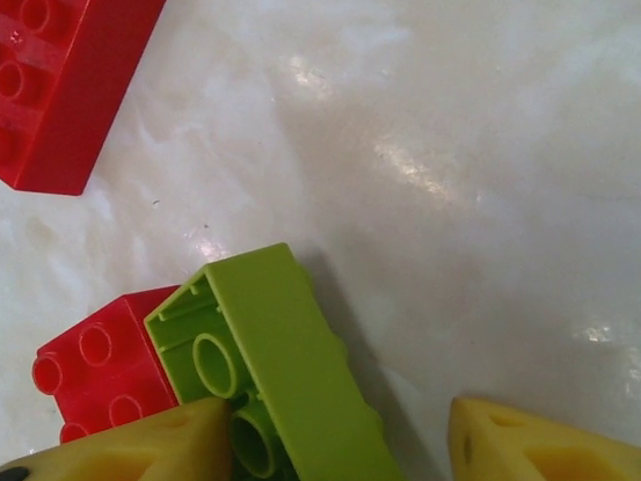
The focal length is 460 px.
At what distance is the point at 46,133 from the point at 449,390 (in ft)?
0.36

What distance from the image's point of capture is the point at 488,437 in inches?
2.79

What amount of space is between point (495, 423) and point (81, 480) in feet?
0.21

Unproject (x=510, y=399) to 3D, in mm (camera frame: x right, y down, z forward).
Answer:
(39, 32, 90)

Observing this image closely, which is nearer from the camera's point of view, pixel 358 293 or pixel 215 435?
pixel 215 435

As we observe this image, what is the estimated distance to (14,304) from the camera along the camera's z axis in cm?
13.9

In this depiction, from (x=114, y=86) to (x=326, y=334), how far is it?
0.278ft

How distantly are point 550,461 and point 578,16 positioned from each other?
0.08 m

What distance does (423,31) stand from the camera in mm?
95

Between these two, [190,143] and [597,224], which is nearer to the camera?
[597,224]

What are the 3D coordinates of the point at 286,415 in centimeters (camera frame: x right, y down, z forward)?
(-0.6, 3.0, 7.8)

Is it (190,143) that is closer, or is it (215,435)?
(215,435)

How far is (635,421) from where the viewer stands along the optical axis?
0.271 ft

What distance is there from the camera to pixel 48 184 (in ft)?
0.39

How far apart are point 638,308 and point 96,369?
0.376ft

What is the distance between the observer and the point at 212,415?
0.08 metres

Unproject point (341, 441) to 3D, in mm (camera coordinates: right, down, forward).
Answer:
(4, 36, 81)

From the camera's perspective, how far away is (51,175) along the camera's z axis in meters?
0.12

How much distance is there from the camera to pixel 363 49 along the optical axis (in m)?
0.10

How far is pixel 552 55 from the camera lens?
87mm

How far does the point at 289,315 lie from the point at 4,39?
0.10 m
